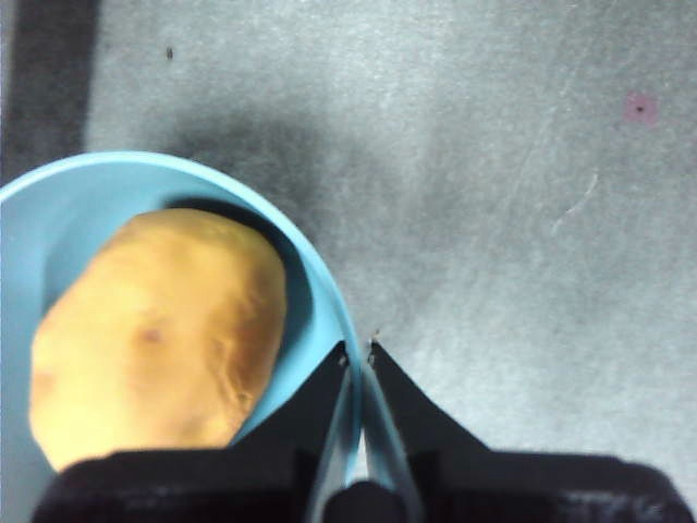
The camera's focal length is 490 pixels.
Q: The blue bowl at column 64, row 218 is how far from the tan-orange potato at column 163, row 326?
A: About 5.0 cm
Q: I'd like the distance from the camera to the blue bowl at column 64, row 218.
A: About 14.2 cm
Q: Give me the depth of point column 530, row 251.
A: About 16.4 cm
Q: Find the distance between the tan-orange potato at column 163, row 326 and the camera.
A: About 12.3 cm
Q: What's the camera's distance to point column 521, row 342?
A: About 16.7 cm
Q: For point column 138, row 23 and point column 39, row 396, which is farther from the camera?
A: Point column 138, row 23
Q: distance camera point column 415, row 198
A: About 16.8 cm
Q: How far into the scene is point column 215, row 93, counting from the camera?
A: About 17.5 cm
